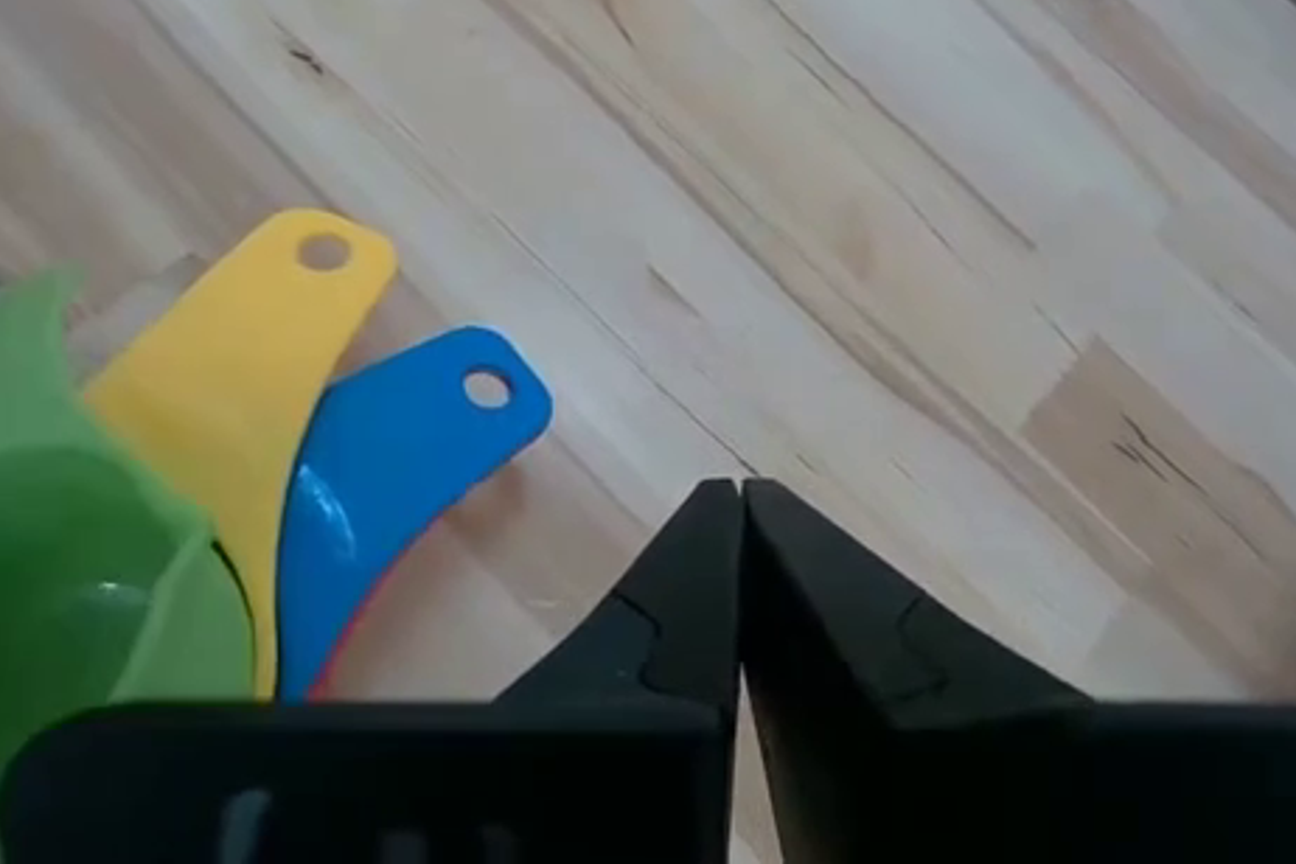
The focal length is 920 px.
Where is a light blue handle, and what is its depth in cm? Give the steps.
Location: (405, 441)
Opposite edges: (278, 586), (500, 337)
Span in the image = √((500 - 278)² + (586 - 337)²) = 334 px
True span ≈ 6.5 cm
Distance from the camera = focal length × true span / span in the image = 920 × 6.5 / 334 = 17.9 cm
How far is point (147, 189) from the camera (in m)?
0.236
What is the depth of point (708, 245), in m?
0.260
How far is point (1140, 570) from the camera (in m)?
0.250
